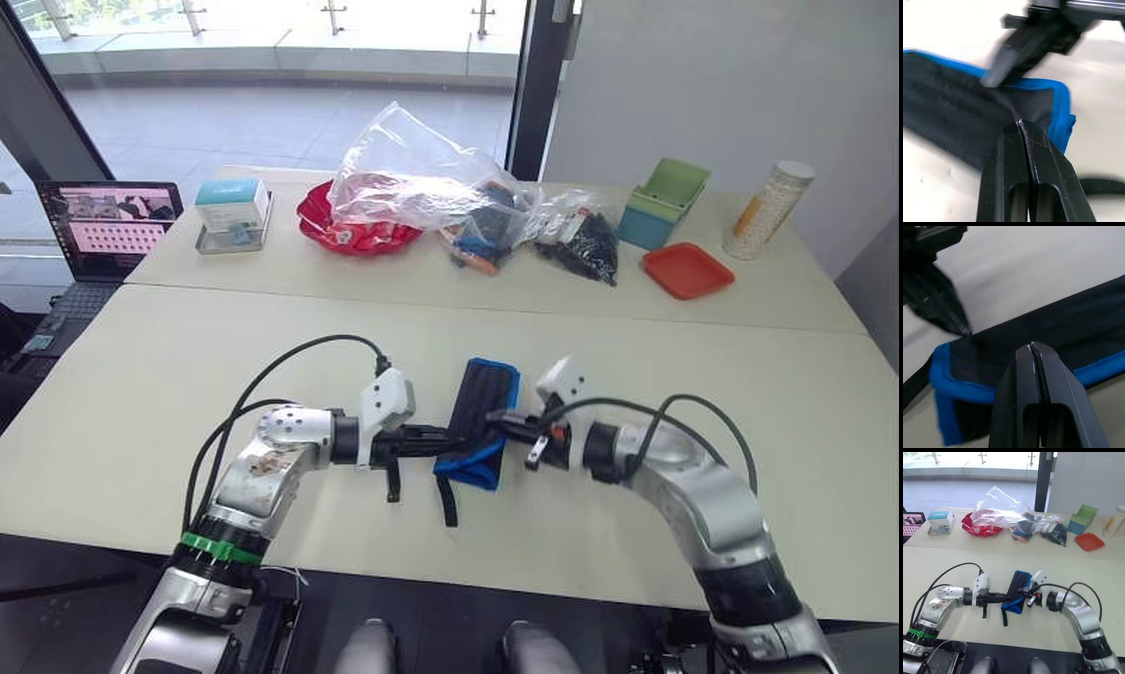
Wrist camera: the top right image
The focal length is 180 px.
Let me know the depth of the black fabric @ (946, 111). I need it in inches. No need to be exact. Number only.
5
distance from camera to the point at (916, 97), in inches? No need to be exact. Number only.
5
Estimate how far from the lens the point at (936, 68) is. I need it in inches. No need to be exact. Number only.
6
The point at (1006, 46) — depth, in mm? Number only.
118
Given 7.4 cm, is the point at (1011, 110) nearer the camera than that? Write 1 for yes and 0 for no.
0
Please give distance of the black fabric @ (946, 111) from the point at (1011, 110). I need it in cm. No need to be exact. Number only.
5
